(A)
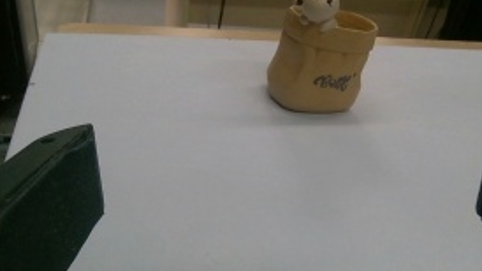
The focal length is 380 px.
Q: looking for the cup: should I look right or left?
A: right
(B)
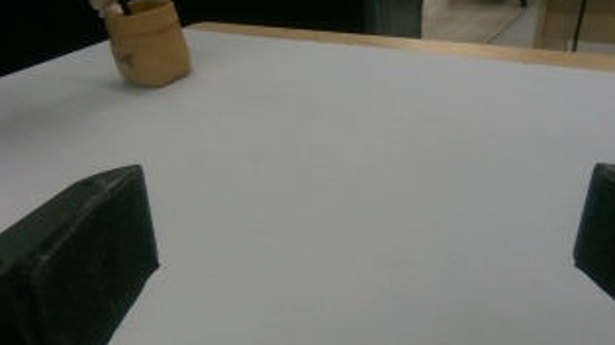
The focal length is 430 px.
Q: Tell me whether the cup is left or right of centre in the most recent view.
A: left
